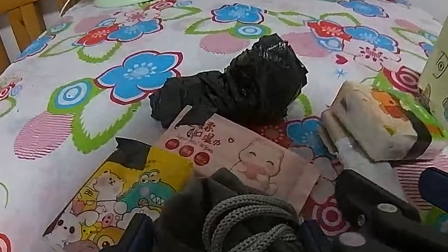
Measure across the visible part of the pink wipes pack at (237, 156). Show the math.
Actual span ≈ 9.3 cm
Edge pixels: (170, 126), (311, 191)
Span in the image = √((311 - 170)² + (191 - 126)²) = 155 px
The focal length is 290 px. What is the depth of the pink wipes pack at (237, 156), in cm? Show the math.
Depth = focal length · actual span / span in the image = 290 · 9.3 / 155 = 17.4 cm
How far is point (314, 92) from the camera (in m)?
0.23
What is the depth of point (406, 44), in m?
0.30
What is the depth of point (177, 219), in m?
0.10
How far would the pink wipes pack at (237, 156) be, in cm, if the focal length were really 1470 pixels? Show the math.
Depth = focal length · actual span / span in the image = 1470 · 9.3 / 155 = 88.2 cm
